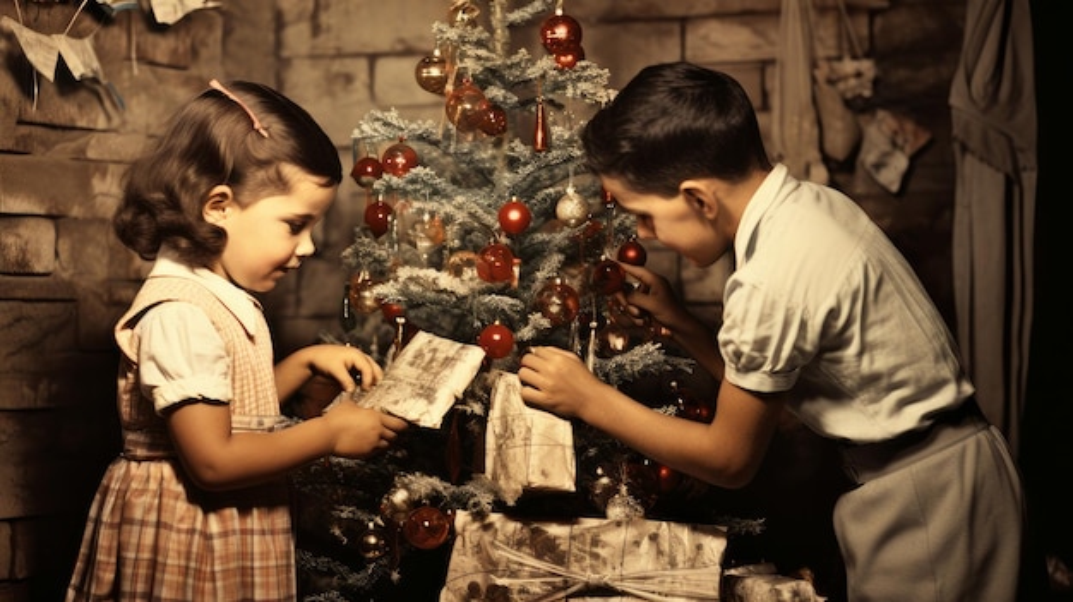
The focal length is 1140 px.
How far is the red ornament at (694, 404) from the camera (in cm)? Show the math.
Edge pixels: (670, 384), (713, 416)
Physical size ≈ 12.0 cm
Size in pixels = √((713 − 670)² + (416 − 384)²) = 54 px
Distance from the camera = focal length × physical size / size in pixels = 1140 × 12.0 / 54 = 253.3 cm
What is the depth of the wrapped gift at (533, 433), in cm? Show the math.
Edge pixels: (510, 372), (510, 504)
Physical size ≈ 25.8 cm
Size in pixels = 504 − 372 = 132 px
Distance from the camera = focal length × physical size / size in pixels = 1140 × 25.8 / 132 = 222.8 cm
